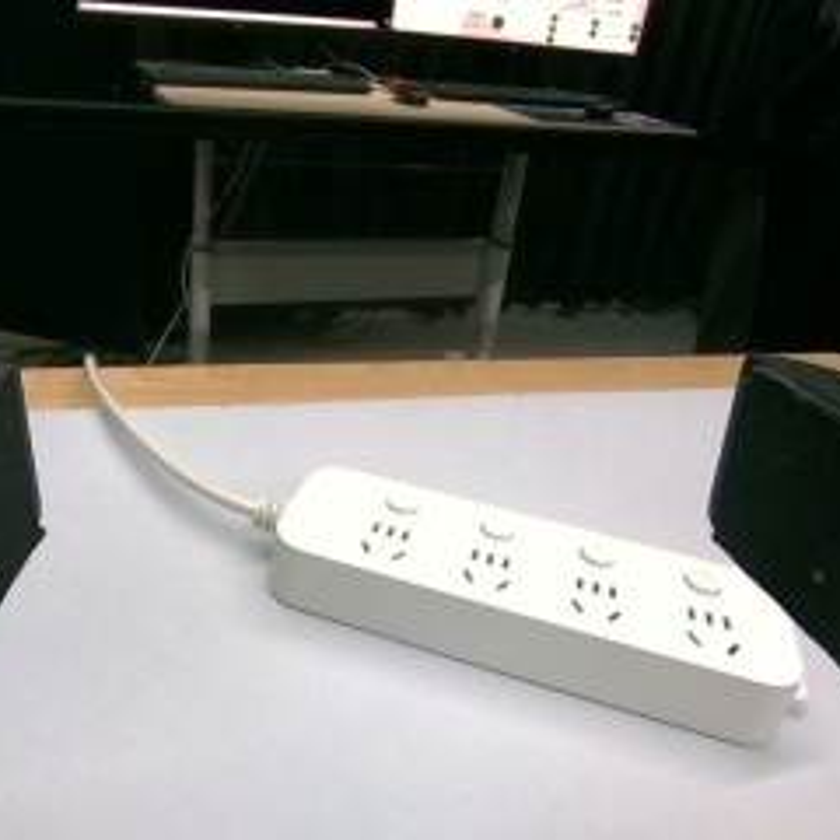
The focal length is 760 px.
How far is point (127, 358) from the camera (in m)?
2.08
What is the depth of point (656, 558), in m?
0.32
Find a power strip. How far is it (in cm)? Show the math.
Pixel: (530, 596)
Opposite edges: (181, 482), (801, 681)
Size in the image = √((801 − 181)² + (681 − 482)²) = 651 px
Actual size ≈ 26.1 cm
Distance from the camera = focal length × actual size / size in the image = 760 × 26.1 / 651 = 30.5 cm
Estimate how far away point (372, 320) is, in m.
2.45
